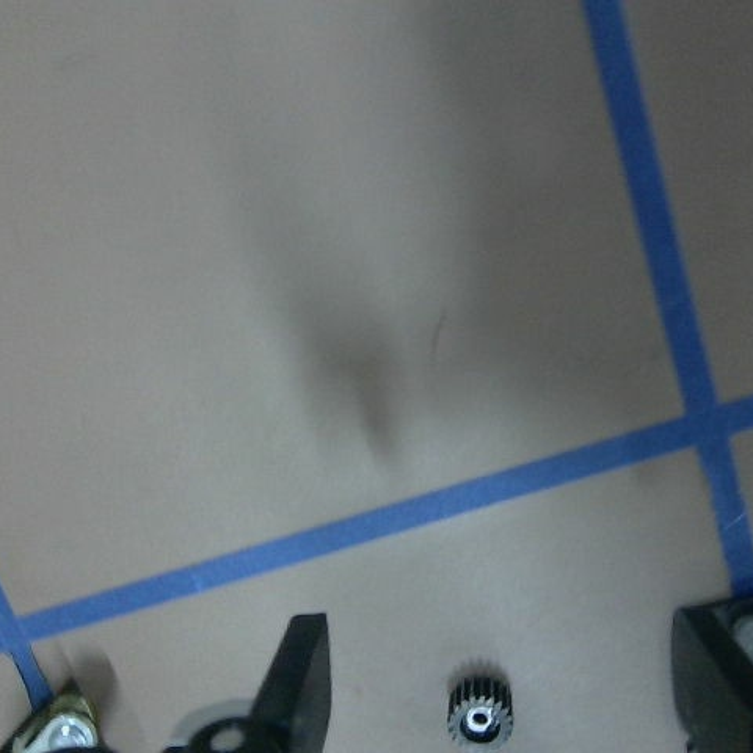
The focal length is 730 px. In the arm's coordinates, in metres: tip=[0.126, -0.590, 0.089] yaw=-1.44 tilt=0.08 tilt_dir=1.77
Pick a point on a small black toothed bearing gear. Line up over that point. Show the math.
Small black toothed bearing gear: at (479, 717)
Spot straight below the gripper: (502, 520)
Error right in the picture ≈ -0.010 m
Error up in the picture ≈ -0.072 m
Picture right, in the arm's axes = (cos(yaw), sin(yaw)) = (cos(-1.44), sin(-1.44)) = (0.130, -0.991)
Picture up, in the arm's axes = (-sin(yaw), cos(yaw)) = (0.991, 0.130)
Move = error right × picture right + error up × picture up = -0.010 × (0.130, -0.991) + (-0.072) × (0.991, 0.130) = (-0.073, 0.001) m
Goal = tip + move = (0.126, -0.590) + (-0.073, 0.001) = (0.053, -0.589) m
Distance to move = √((-0.073)² + 0.001²) = 0.073 m
Lined up already (within 0.02 m)? 0.073 ≥ 0.02, so no
